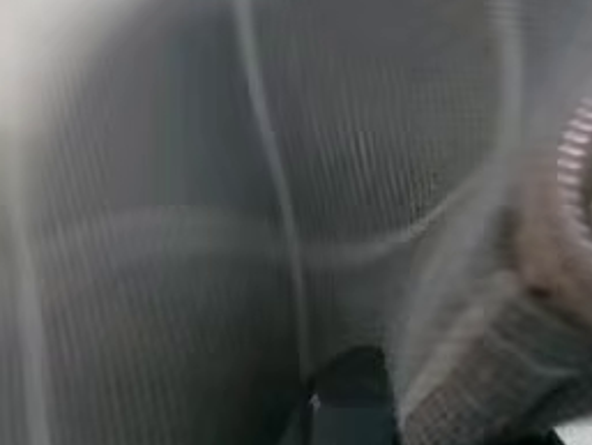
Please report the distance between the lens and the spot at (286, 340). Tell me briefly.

The distance between the lens and the spot at (286, 340) is 0.114 m.

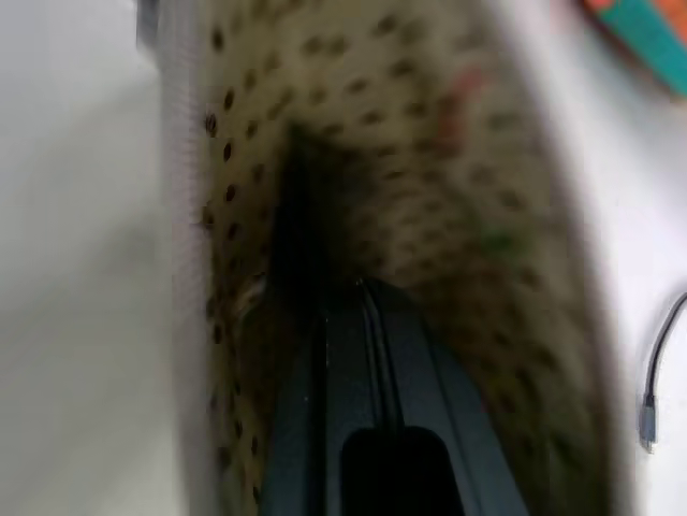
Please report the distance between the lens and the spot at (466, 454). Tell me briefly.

The distance between the lens and the spot at (466, 454) is 0.055 m.

